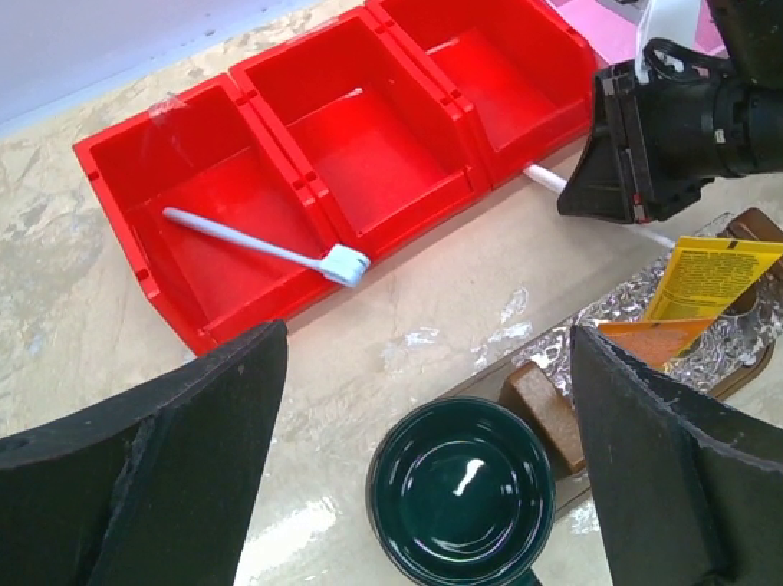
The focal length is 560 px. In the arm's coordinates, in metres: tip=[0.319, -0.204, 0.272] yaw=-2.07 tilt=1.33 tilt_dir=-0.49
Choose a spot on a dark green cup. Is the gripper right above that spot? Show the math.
Dark green cup: pixel (459, 489)
Spot straight below the gripper: (448, 447)
Gap right in the picture ≈ 0.006 m
Gap up in the picture ≈ -0.021 m
Picture right, in the arm's axes = (cos(yaw), sin(yaw)) = (cos(-2.07), sin(-2.07)) = (-0.479, -0.878)
Picture up, in the arm's axes = (-sin(yaw), cos(yaw)) = (0.878, -0.479)
Move = gap right * picture right + gap up * picture up = 0.006 * (-0.479, -0.878) + (-0.021) * (0.878, -0.479) = (-0.021, 0.005) m
Goal = tip + move = (0.319, -0.204) + (-0.021, 0.005) = (0.298, -0.199) m
Distance to move = sqrt((-0.021)^2 + 0.005^2) = 0.022 m
Lined up (within 0.02 m)? 0.022 >= 0.02, so no
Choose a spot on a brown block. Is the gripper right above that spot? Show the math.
Brown block: pixel (529, 395)
Spot straight below the gripper: (448, 447)
Gap right in the picture ≈ 0.043 m
Gap up in the picture ≈ 0.019 m
Picture right, in the arm's axes = (cos(yaw), sin(yaw)) = (cos(-2.07), sin(-2.07)) = (-0.479, -0.878)
Picture up, in the arm's axes = (-sin(yaw), cos(yaw)) = (0.878, -0.479)
Move = gap right * picture right + gap up * picture up = 0.043 * (-0.479, -0.878) + 0.019 * (0.878, -0.479) = (-0.004, -0.047) m
Goal = tip + move = (0.319, -0.204) + (-0.004, -0.047) = (0.315, -0.251) m
Distance to move = sqrt((-0.004)^2 + (-0.047)^2) = 0.047 m
Lined up (within 0.02 m)? 0.047 >= 0.02, so no
